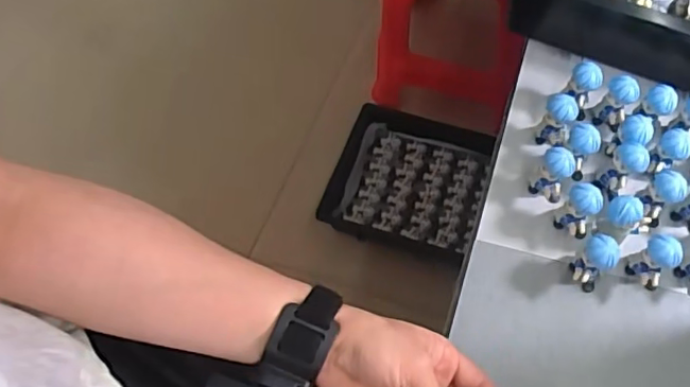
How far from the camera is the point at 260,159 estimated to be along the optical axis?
1.997 m

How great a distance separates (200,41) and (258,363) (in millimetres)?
1760

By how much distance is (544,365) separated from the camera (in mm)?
463

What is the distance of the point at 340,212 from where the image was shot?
1.345 m

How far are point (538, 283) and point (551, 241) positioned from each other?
4.1 cm

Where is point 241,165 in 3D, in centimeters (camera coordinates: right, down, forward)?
(-32.2, -8.8, 200.4)

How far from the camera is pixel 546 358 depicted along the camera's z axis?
46.6 cm

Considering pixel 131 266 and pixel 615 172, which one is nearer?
pixel 131 266

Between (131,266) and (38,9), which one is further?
(38,9)

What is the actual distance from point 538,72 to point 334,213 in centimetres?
79.7

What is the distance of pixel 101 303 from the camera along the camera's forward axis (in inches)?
14.10

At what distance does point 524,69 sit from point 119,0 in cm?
170.7

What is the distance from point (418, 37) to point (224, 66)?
671 millimetres

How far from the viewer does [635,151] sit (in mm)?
467

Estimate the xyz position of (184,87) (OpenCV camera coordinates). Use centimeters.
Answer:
(-50.1, -33.9, 202.4)

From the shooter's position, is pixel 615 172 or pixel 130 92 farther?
pixel 130 92

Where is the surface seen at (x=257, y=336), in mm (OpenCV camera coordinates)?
(-50, 85, 367)

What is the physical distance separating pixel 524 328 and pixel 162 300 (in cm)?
28.2

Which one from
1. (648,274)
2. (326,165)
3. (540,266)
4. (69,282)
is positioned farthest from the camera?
(326,165)

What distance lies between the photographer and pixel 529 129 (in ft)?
1.825

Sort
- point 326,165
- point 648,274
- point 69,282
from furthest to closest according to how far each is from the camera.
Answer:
point 326,165 → point 648,274 → point 69,282

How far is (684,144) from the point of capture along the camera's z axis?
0.469m

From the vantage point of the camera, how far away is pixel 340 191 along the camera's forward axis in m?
1.375
